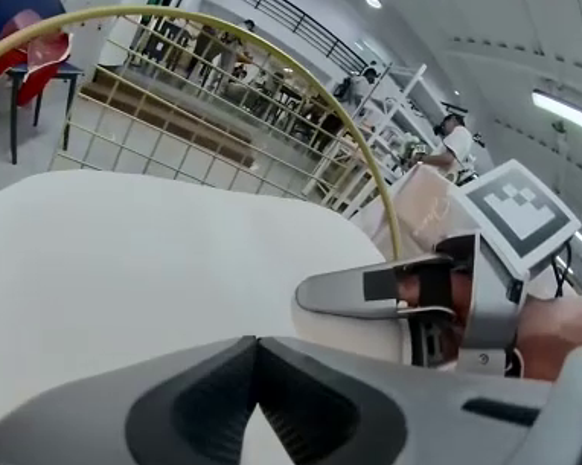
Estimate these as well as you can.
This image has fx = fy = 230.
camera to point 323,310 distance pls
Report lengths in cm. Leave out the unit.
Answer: 16.7
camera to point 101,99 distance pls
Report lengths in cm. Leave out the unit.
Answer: 138.7
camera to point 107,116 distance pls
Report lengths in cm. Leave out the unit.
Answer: 133.0
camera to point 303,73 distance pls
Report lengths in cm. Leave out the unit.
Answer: 31.4
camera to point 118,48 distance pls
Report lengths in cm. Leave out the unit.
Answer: 146.3
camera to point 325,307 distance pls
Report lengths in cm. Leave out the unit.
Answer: 16.6
